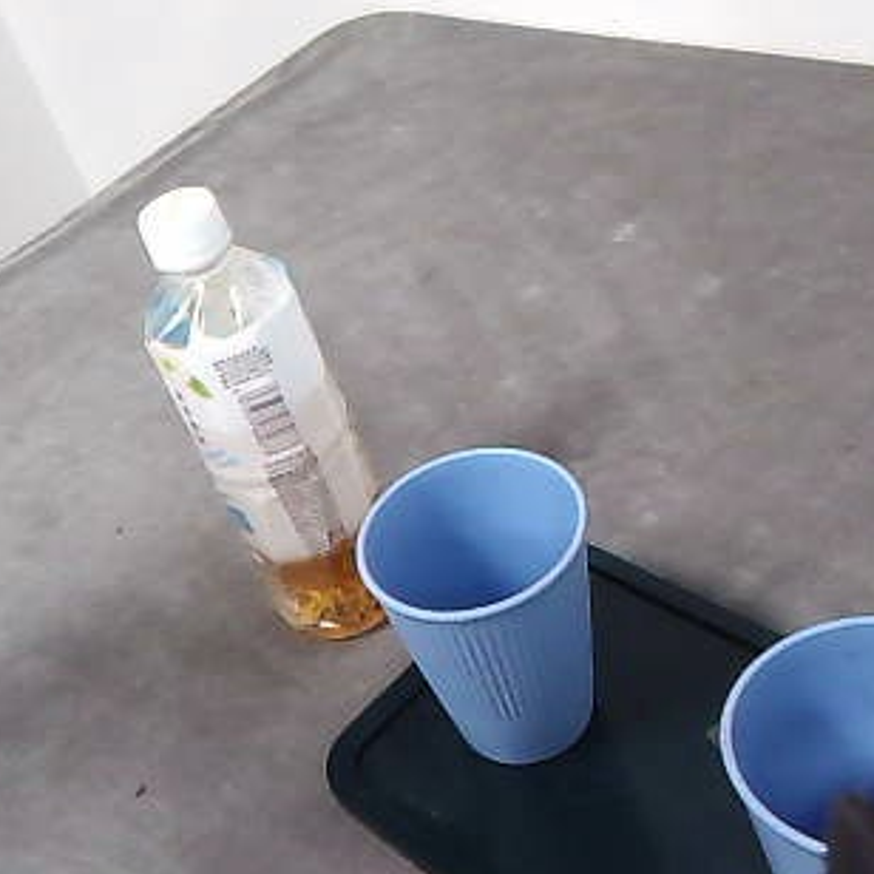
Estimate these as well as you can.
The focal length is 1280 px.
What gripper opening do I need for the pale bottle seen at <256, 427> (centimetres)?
6.1cm, roughly.
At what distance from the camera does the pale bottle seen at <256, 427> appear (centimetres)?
Roughly 48.6cm from the viewpoint.
